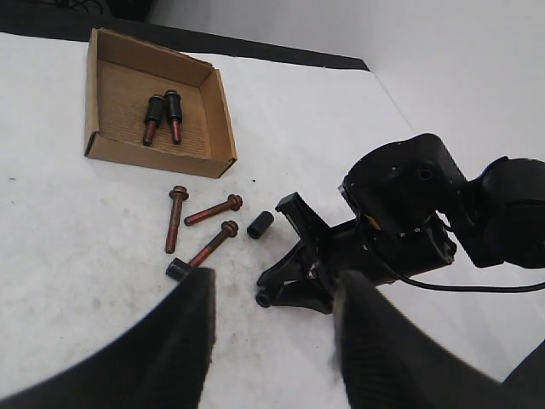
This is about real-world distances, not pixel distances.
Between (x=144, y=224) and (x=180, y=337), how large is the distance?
352 mm

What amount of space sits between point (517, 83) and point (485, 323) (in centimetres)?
39.0

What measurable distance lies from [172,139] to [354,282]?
41.3cm

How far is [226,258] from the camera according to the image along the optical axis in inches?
17.43

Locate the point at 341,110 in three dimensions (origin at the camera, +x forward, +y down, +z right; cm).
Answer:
(75.0, -13.5, 12.1)

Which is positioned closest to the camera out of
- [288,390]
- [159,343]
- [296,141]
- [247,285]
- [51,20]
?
[159,343]

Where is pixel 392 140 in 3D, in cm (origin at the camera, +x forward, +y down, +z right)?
(78.9, -8.6, 22.2)

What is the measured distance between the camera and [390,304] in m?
0.094

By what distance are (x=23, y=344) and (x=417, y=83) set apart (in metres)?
0.776

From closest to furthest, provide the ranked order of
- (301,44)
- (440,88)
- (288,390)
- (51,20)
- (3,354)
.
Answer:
(3,354)
(288,390)
(51,20)
(440,88)
(301,44)

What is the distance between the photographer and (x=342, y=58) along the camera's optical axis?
34.46 inches

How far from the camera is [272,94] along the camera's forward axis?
662 millimetres

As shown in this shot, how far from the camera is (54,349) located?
1.039 ft

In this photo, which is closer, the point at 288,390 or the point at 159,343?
the point at 159,343

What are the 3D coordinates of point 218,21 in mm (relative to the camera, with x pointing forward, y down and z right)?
(1297, -504, -168)

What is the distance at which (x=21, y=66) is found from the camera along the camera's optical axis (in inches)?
17.30

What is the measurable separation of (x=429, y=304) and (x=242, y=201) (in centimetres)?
30.4

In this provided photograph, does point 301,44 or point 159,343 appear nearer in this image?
point 159,343

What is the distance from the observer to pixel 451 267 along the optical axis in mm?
658

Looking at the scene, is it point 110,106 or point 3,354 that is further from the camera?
point 110,106

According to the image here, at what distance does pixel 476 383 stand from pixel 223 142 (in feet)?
1.466

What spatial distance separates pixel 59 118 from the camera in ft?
1.408

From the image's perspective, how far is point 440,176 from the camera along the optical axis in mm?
297
